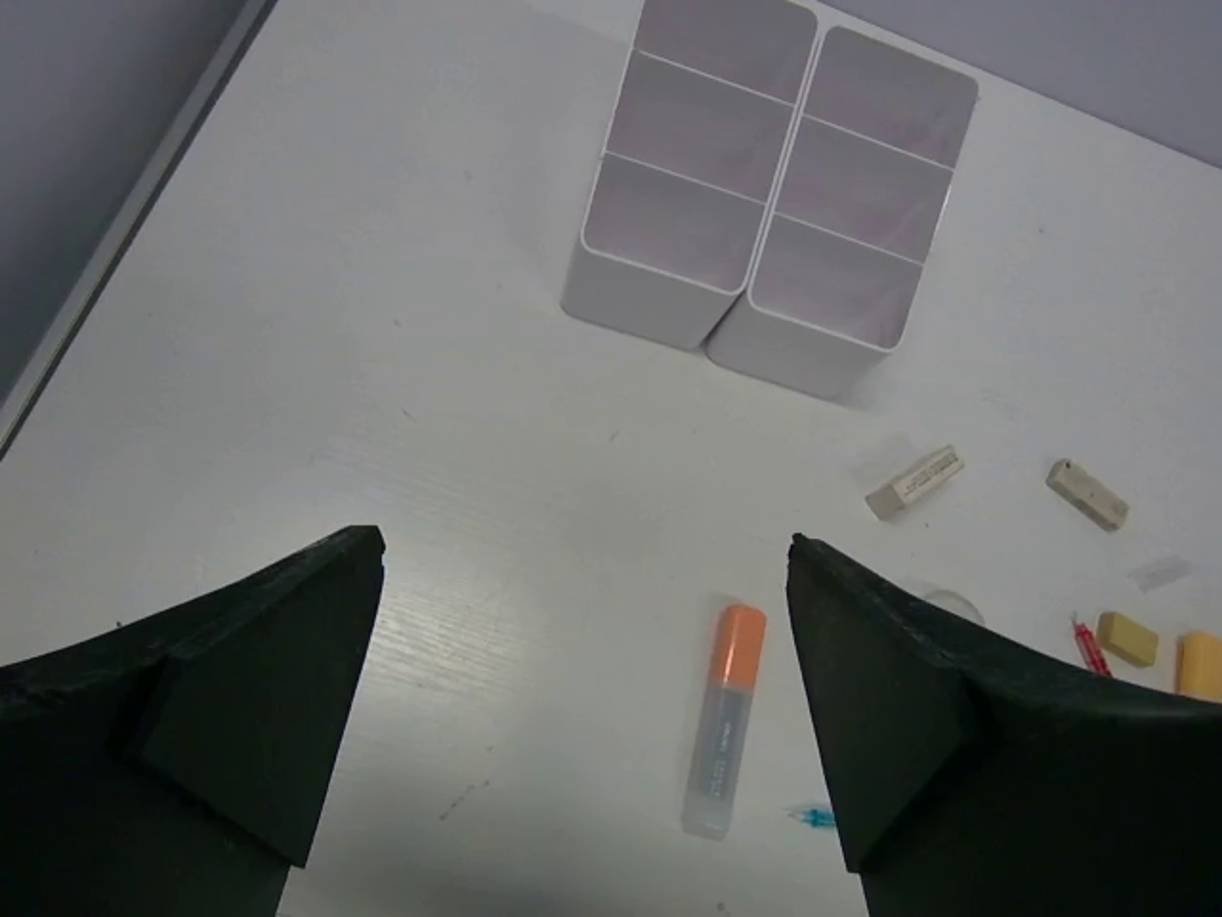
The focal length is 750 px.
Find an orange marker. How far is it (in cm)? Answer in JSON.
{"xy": [739, 631], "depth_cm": 40.0}
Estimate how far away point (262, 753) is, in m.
0.10
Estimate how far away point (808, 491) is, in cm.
45.5
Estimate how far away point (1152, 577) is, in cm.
49.1
